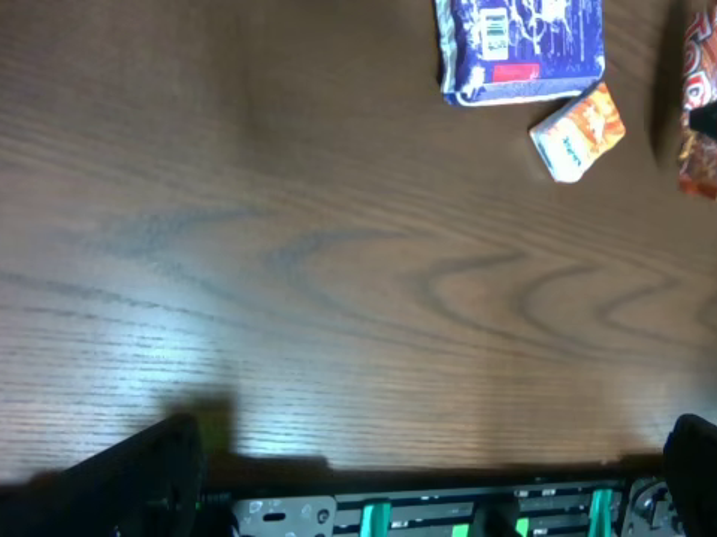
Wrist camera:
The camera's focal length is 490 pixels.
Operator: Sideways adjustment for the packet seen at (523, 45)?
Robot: 6.6cm right.
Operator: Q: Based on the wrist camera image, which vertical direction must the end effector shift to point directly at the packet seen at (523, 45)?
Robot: Up.
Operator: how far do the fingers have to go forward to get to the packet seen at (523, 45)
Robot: 31.2cm.
